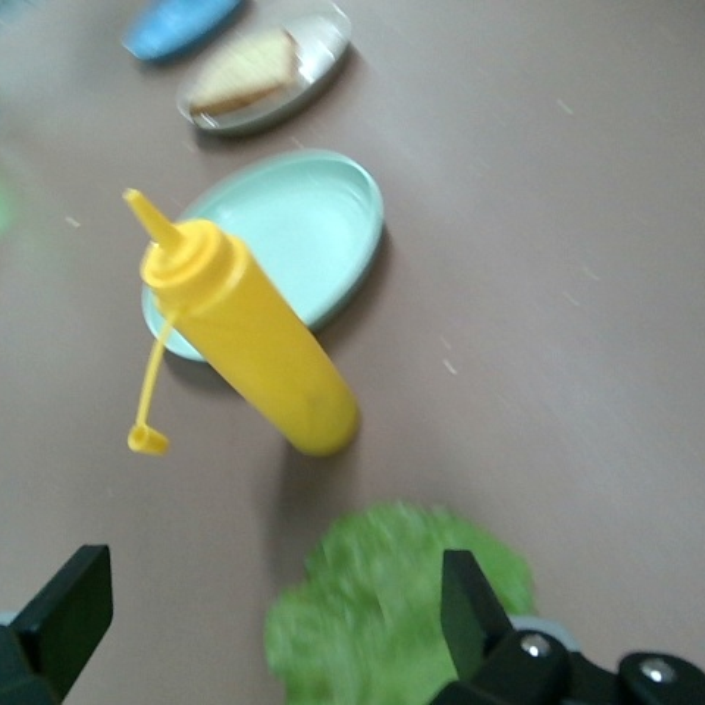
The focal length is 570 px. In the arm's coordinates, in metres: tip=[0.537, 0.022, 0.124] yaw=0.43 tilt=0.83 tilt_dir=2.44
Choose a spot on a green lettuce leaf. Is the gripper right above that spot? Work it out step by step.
Green lettuce leaf: at (353, 638)
Where the gripper would land: (403, 626)
Offset right in the image ~ -0.022 m
Offset up in the image ~ -0.003 m
Image right, in the arm's axes = (cos(yaw), sin(yaw)) = (cos(0.43), sin(0.43)) = (0.909, 0.417)
Image up, in the arm's axes = (-sin(yaw), cos(yaw)) = (-0.417, 0.909)
Move = offset right * image right + offset up * image up = -0.022 * (0.909, 0.417) + (-0.003) * (-0.417, 0.909) = (-0.019, -0.012) m
Target = tip + move = (0.537, 0.022) + (-0.019, -0.012) = (0.518, 0.010) m
Length of the move = sqrt((-0.019)**2 + (-0.012)**2) = 0.022 m
Lined up (within 0.02 m)? 0.022 >= 0.02, so no
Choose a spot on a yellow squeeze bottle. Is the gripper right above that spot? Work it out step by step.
Yellow squeeze bottle: at (209, 285)
Where the gripper would land: (403, 626)
Offset right in the image ~ -0.031 m
Offset up in the image ~ 0.111 m
Image right, in the arm's axes = (cos(yaw), sin(yaw)) = (cos(0.43), sin(0.43)) = (0.909, 0.417)
Image up, in the arm's axes = (-sin(yaw), cos(yaw)) = (-0.417, 0.909)
Move = offset right * image right + offset up * image up = -0.031 * (0.909, 0.417) + 0.111 * (-0.417, 0.909) = (-0.074, 0.088) m
Target = tip + move = (0.537, 0.022) + (-0.074, 0.088) = (0.463, 0.110) m
Length of the move = sqrt((-0.074)**2 + 0.088**2) = 0.115 m
Lined up (within 0.02 m)? 0.115 >= 0.02, so no
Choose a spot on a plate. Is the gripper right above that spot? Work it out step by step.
Plate: at (307, 209)
Where the gripper would land: (403, 626)
Offset right in the image ~ -0.053 m
Offset up in the image ~ 0.315 m
Image right, in the arm's axes = (cos(yaw), sin(yaw)) = (cos(0.43), sin(0.43)) = (0.909, 0.417)
Image up, in the arm's axes = (-sin(yaw), cos(yaw)) = (-0.417, 0.909)
Move = offset right * image right + offset up * image up = -0.053 * (0.909, 0.417) + 0.315 * (-0.417, 0.909) = (-0.180, 0.264) m
Target = tip + move = (0.537, 0.022) + (-0.180, 0.264) = (0.357, 0.286) m
Length of the move = sqrt((-0.180)**2 + 0.264**2) = 0.320 m
Lined up (within 0.02 m)? 0.320 >= 0.02, so no
